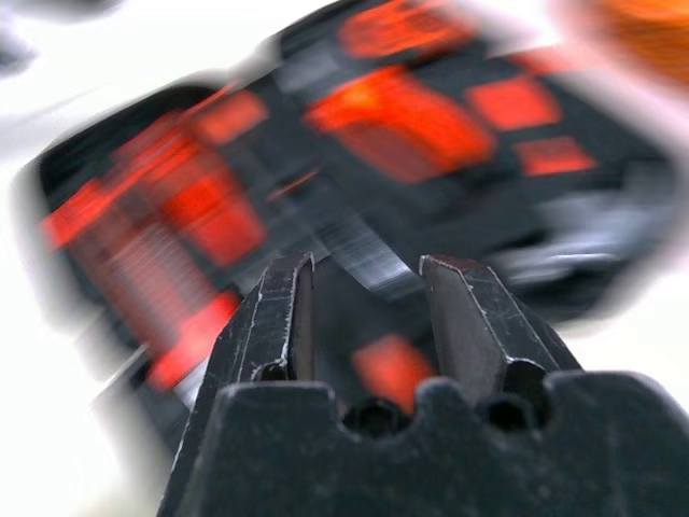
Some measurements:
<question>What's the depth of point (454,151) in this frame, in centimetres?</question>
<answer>20.7 centimetres</answer>
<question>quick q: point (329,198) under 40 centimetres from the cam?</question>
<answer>Yes</answer>
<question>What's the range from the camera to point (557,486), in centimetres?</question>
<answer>4.8 centimetres</answer>
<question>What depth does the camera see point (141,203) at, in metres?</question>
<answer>0.204 metres</answer>
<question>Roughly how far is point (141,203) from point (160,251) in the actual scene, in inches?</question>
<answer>1.2 inches</answer>
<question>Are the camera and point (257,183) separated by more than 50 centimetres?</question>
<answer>No</answer>
